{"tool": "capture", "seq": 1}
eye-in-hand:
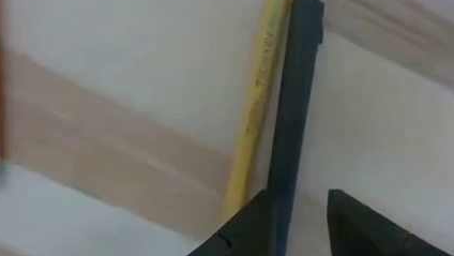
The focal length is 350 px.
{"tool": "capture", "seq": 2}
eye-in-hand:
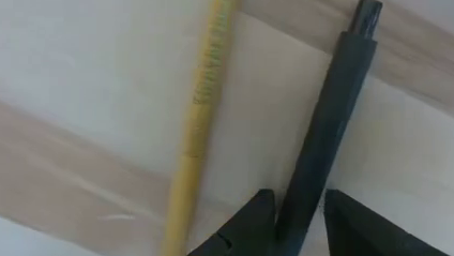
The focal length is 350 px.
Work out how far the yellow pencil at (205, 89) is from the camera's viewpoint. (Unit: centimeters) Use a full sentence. The yellow pencil at (205, 89) appears at a camera distance of 9.8 centimetres.
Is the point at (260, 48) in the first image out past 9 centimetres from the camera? yes
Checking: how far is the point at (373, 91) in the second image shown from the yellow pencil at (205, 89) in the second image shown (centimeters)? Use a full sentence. Going straight from the point at (373, 91) in the second image shown to the yellow pencil at (205, 89) in the second image shown covers 4.7 centimetres.
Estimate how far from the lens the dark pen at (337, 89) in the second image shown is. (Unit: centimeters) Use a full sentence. From the look of it, the dark pen at (337, 89) in the second image shown is 9.3 centimetres from the camera.
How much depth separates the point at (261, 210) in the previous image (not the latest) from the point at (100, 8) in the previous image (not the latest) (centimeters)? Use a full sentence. Seen from the camera, the point at (100, 8) in the previous image (not the latest) lies further off than the point at (261, 210) in the previous image (not the latest) by about 3.4 centimetres.
